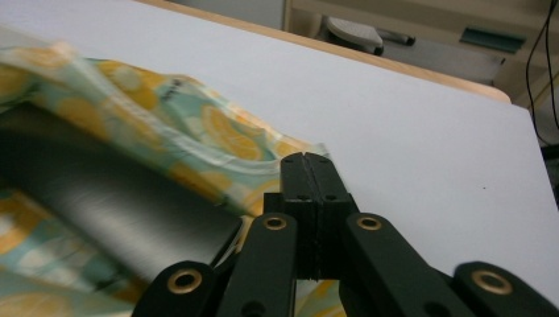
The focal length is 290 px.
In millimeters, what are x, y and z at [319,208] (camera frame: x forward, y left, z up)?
(77, -11, -13)

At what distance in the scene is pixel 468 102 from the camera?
13.22 inches

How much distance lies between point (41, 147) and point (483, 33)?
1.412 m

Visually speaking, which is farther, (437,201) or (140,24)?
(140,24)

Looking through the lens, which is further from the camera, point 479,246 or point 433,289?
point 479,246

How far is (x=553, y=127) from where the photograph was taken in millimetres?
1177

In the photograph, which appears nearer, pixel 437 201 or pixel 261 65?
pixel 437 201

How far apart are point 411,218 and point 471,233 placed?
0.043 metres

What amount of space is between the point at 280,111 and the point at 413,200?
15.2cm

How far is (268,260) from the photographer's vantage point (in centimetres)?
5.7

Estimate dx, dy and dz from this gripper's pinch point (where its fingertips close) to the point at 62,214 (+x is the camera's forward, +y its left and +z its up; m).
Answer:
(0.036, 0.122, -0.023)

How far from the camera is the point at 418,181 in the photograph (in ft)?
0.796

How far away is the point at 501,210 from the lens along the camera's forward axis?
8.93 inches

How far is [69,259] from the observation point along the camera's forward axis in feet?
0.553

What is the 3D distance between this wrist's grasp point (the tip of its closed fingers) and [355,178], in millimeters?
140

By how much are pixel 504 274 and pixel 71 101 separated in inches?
10.00

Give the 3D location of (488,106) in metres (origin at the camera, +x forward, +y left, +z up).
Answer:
(0.334, -0.246, 0.061)

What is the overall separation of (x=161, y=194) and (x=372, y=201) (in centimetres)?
15.4

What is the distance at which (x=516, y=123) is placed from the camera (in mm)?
312

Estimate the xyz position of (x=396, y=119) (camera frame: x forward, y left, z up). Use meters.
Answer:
(0.303, -0.124, 0.041)

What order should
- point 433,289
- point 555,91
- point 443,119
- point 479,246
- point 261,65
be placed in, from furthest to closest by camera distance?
point 555,91 > point 261,65 > point 443,119 > point 479,246 > point 433,289

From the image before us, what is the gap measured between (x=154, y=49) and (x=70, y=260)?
0.298 m

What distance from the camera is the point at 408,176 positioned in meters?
0.246

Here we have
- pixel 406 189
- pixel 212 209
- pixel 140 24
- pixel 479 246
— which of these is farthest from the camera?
pixel 140 24

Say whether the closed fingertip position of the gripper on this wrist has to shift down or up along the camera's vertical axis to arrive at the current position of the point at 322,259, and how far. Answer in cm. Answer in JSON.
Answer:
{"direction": "down", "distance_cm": 2.1}

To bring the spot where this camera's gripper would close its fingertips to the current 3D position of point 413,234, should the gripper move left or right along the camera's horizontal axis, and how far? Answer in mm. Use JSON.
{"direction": "right", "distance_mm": 88}

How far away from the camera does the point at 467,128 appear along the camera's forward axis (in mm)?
300
